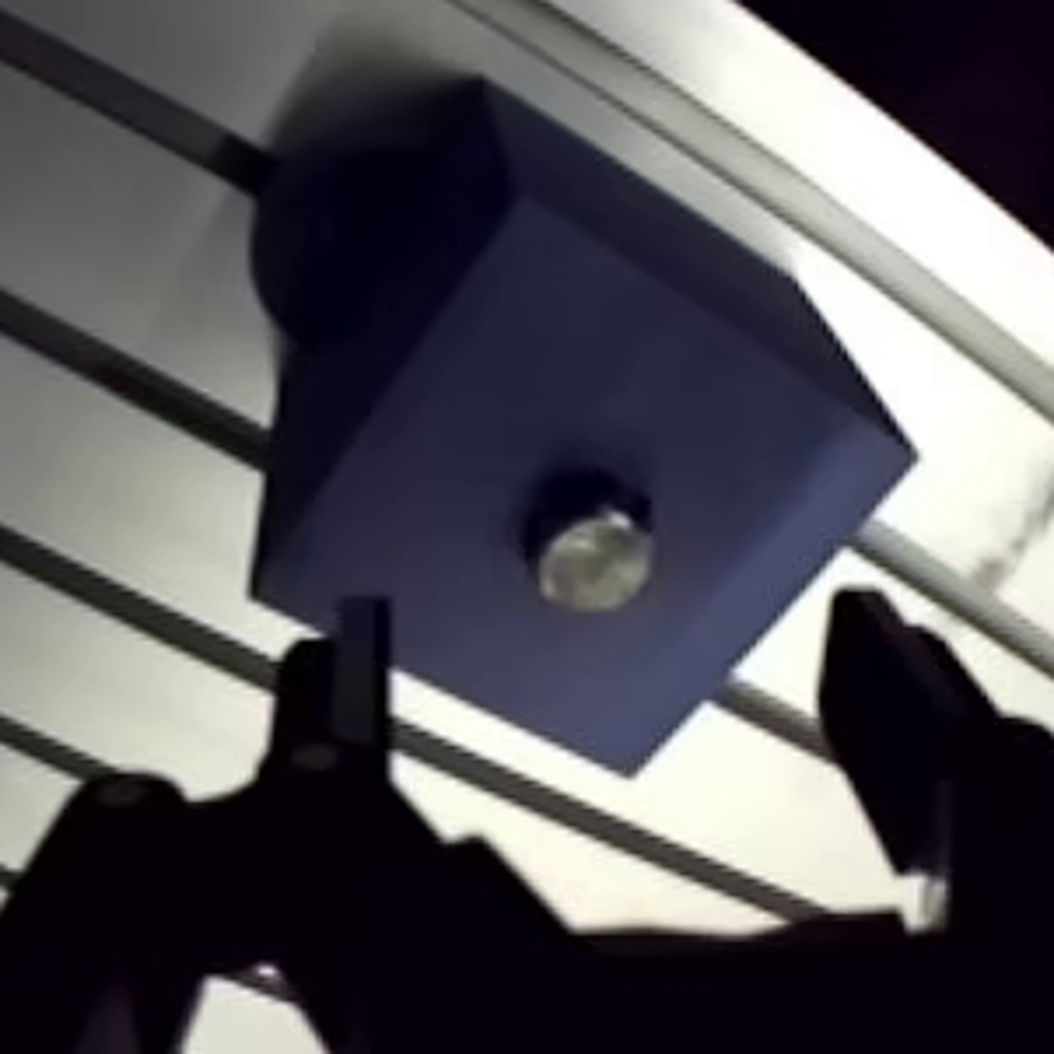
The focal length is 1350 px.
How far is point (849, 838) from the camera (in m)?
0.33
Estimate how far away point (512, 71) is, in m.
0.23
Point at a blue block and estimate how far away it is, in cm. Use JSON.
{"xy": [544, 337], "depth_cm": 18.1}
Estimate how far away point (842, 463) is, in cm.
19.1
